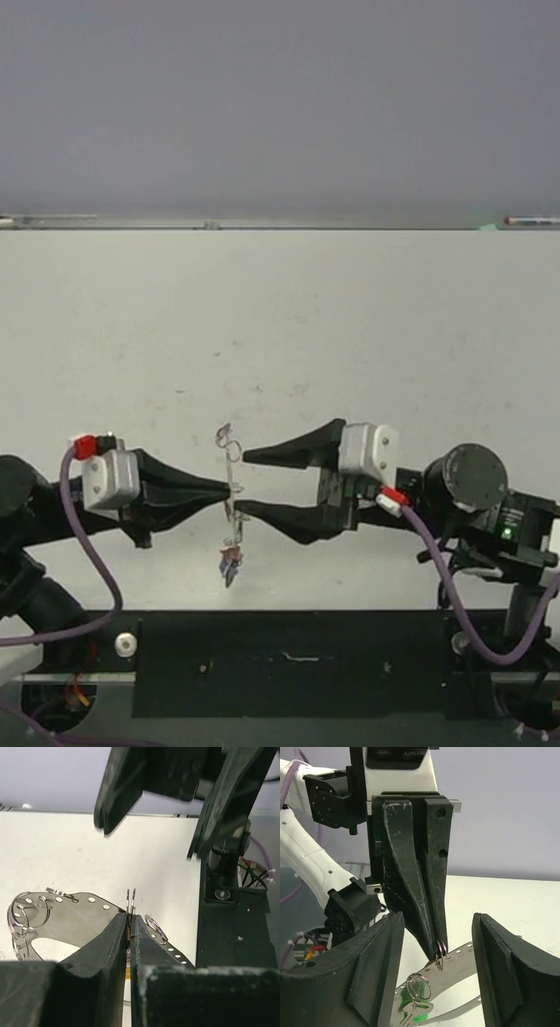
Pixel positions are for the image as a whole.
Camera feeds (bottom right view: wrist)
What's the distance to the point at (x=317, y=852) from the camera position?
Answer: About 0.459 meters.
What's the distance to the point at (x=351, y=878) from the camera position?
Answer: About 0.460 meters.
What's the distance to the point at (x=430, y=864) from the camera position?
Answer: About 0.198 meters.
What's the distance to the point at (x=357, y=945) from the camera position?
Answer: About 0.096 meters.
